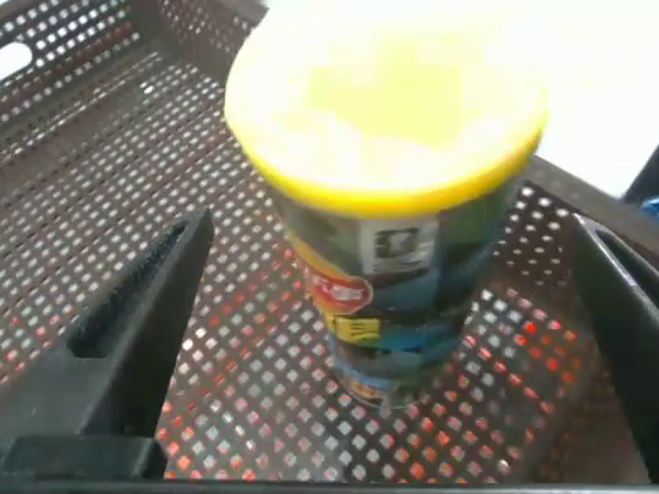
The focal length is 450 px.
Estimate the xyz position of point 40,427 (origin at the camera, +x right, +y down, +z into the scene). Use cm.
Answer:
(-4.2, 2.7, 6.7)

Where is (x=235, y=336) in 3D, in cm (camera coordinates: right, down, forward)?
(-6.0, 5.8, 29.0)

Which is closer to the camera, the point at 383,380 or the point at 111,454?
the point at 111,454

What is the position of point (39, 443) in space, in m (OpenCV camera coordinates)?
(-0.041, 0.028, 0.064)

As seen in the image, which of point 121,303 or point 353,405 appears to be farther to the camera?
point 353,405

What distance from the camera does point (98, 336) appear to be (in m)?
0.09

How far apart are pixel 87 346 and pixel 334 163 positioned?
0.190 ft

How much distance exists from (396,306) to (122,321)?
0.228 ft

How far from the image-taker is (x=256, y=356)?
28.3 centimetres

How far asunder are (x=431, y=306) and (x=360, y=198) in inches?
2.11

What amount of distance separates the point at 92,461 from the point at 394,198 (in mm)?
65

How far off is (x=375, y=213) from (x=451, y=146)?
0.02 meters

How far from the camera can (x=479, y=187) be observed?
3.51 inches

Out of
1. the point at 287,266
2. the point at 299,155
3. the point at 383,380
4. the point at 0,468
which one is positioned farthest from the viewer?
the point at 287,266

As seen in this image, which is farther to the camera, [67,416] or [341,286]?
[341,286]

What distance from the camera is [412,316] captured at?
0.13 metres

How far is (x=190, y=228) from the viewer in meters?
0.12

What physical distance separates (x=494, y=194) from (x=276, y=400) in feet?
0.71

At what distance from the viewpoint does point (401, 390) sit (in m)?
0.21

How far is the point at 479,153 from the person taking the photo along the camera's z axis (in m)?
0.09

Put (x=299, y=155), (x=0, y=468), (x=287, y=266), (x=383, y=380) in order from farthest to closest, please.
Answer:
(x=287, y=266)
(x=383, y=380)
(x=299, y=155)
(x=0, y=468)

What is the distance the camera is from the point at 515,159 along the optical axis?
0.09 m

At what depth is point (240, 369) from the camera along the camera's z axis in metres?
0.28
